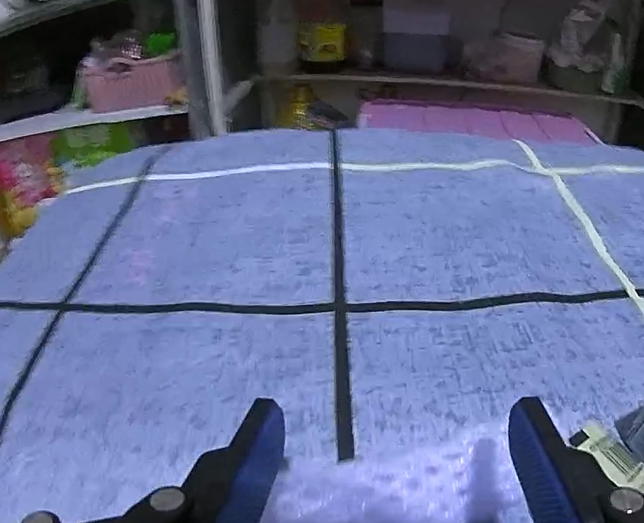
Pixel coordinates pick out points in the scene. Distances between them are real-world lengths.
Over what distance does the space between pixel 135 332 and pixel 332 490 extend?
145 mm

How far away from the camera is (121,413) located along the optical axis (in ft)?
0.613

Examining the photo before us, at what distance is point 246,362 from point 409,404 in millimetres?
75

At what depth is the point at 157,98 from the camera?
841 mm

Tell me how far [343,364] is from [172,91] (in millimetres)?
788

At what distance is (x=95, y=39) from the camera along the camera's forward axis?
0.872 meters

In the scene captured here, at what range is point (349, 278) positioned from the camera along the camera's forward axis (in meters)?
0.255

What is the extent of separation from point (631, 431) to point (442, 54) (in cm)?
103.8

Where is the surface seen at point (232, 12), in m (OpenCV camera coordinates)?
(-0.210, -0.532, 0.905)

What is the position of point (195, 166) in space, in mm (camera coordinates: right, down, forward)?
(-106, -79, 378)

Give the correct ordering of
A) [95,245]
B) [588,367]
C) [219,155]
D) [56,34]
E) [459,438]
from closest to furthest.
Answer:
1. [459,438]
2. [588,367]
3. [95,245]
4. [219,155]
5. [56,34]

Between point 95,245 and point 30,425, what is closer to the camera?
point 30,425

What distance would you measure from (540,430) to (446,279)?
16.1cm

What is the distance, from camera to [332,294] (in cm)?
24.5

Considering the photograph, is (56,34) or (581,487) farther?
(56,34)

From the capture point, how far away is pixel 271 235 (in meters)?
0.292

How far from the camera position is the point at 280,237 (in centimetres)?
29.0

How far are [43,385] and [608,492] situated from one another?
9.14 inches

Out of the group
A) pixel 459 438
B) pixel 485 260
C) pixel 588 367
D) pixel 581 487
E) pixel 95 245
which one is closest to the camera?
pixel 581 487

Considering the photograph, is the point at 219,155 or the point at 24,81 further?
the point at 24,81

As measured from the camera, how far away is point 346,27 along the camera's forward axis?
1.016m

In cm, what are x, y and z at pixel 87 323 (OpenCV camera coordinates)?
(-13.0, 3.1, 23.4)

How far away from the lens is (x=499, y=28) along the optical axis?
3.532 ft
